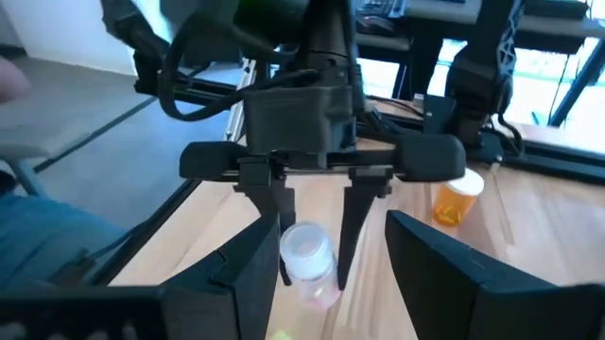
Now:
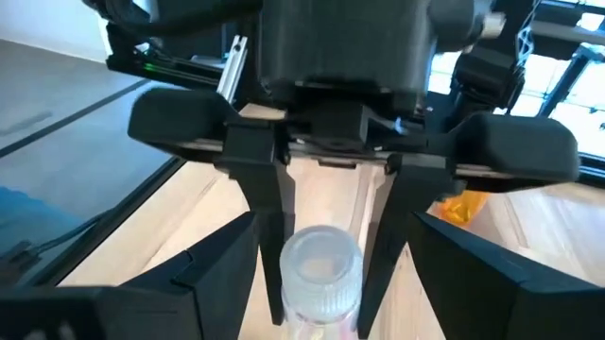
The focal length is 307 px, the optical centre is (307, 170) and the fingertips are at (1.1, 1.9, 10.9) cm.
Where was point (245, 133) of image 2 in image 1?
[251, 166]
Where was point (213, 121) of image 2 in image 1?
[230, 158]
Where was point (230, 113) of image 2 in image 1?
[240, 154]
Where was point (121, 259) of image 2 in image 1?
[158, 260]
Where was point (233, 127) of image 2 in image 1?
[243, 163]
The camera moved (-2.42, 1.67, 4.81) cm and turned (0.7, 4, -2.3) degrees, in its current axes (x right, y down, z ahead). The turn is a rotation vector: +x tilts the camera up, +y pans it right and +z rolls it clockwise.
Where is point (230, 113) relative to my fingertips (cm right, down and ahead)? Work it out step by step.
In image 1: (240, 154)
Lens distortion: small
With the camera's turn undone = (240, 154) rotated by (-0.7, -4, 2.3) degrees = (218, 154)
Disparity in y = 154 - 113 = 41 px
Pixels from centre = 154 - 170 = -16 px
Depth = (focal length · move down - pixels from centre · move ahead) / disparity = (307 · 1.67 - (-16) · 4.81) / 41 = (512.69 - (-76.96)) / 41 = 589.65 / 41 = 14.4 cm
Right of the camera = (x - centre x) · depth / focal length = (230 - 307) · 14.4 / 307 = -3.6 cm
Down from the camera = (y - centre y) · depth / focal length = (113 - 170) · 14.4 / 307 = -2.7 cm
Offset = (right, down, depth) - fingertips = (-3.6, -2.7, 14.4) - (1.1, 1.9, 10.9) = (-4.7, -4.6, 3.5) cm
Is that point where the fingertips would close? no
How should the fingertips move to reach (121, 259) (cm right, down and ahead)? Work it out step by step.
In image 1: (158, 260)
Lens distortion: small
With the camera's turn undone = (158, 260) rotated by (-0.7, -4, 2.3) degrees = (126, 261)
Disparity in x = 126 - 121 = 5 px, too small to triangulate
Depth ≈ 26.7 cm
Right of the camera ≈ -16.4 cm
Down from the camera ≈ 7.8 cm
Offset = (right, down, depth) - fingertips = (-16.4, 7.8, 26.7) - (1.1, 1.9, 10.9) = (-17.5, 5.9, 15.8) cm
Is that point where the fingertips would close? no
